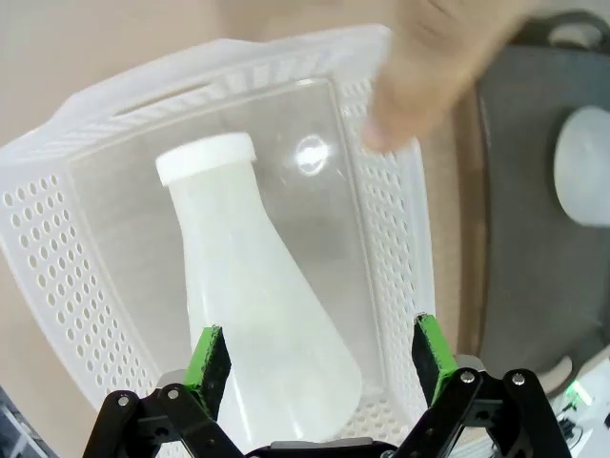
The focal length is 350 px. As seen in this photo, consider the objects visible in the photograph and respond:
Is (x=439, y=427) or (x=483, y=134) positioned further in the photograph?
(x=483, y=134)

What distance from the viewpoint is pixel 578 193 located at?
226 mm

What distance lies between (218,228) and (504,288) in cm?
25.3

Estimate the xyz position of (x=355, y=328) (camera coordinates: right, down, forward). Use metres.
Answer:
(0.040, 0.074, 0.261)

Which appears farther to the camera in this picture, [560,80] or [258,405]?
[560,80]

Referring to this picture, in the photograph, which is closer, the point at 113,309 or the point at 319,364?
the point at 319,364

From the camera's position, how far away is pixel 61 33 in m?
0.158

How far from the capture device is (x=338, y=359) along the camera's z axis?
0.583ft

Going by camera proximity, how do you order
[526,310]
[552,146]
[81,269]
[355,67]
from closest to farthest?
[355,67] < [81,269] < [552,146] < [526,310]

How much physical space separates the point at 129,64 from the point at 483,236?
0.283 metres

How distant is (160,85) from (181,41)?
0.263ft

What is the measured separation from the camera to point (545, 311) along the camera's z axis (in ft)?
0.977

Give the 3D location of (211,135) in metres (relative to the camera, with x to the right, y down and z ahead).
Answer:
(-0.056, -0.059, 0.198)

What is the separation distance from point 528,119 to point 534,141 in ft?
0.063

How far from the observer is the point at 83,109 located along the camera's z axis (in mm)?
118

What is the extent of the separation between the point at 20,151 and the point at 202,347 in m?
0.127

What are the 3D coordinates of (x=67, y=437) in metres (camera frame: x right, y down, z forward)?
(-0.259, 0.222, 0.265)

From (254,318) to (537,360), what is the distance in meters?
0.358

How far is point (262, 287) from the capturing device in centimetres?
16.4

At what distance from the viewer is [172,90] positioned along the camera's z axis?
0.129 m

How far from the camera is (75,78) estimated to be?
0.560 ft

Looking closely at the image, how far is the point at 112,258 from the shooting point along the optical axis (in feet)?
0.696

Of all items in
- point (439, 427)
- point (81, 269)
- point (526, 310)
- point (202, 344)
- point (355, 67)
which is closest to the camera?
point (439, 427)
